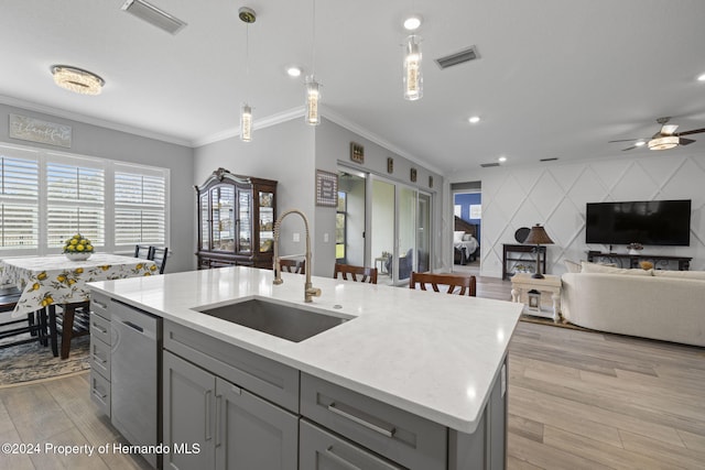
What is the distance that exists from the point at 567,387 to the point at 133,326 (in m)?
2.93

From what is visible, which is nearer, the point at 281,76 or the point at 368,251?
the point at 281,76

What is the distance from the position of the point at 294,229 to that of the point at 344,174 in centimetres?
124

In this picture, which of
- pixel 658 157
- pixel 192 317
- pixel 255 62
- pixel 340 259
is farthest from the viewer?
pixel 658 157

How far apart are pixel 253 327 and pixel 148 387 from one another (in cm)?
53

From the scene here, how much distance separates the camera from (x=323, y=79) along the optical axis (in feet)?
9.90

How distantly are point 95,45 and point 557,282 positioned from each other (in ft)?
17.5

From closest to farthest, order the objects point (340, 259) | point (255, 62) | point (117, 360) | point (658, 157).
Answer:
1. point (117, 360)
2. point (255, 62)
3. point (340, 259)
4. point (658, 157)

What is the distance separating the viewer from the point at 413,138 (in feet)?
16.3

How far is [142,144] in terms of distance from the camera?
15.3ft

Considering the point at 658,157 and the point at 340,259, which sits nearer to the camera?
the point at 340,259

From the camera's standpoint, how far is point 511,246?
690 cm

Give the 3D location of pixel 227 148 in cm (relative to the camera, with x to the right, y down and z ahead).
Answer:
(-196, -136, 473)

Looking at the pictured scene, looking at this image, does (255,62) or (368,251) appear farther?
(368,251)

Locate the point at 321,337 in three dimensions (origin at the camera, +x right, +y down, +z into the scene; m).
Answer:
(-0.11, 0.35, 1.03)

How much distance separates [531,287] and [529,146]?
286 cm

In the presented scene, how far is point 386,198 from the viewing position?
5.46 meters

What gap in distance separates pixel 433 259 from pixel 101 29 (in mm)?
6785

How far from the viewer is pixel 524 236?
23.0 ft

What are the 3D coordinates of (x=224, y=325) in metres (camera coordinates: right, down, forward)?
(-0.49, 0.35, 1.16)

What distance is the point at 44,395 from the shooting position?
2.14m

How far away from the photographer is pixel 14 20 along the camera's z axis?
2152 millimetres

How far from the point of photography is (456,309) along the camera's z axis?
1404mm
